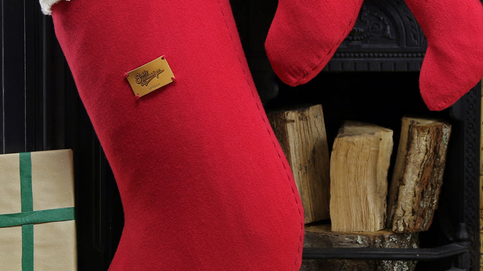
### How much farther from the viewer is the split log at (305, 155) than the point at (158, 210) in m? Reply in plain English.
The split log at (305, 155) is farther by 0.54 m.

### How much farther from the viewer is the point at (20, 212) than the point at (176, 127) in m? Reply in plain English.
The point at (20, 212) is farther by 0.36 m.

### What's the camera's distance to the point at (104, 188) in m? Reply in plain English.
1.89 m or so.

### Give me the direct distance from the point at (20, 212) to the split log at (305, 155). Give it in m. Reply in plain English.
About 0.58 m.

### How much distance lies between the point at (104, 188) and the point at (176, 127), point to point in m? Reply in plain English.
Approximately 0.52 m.

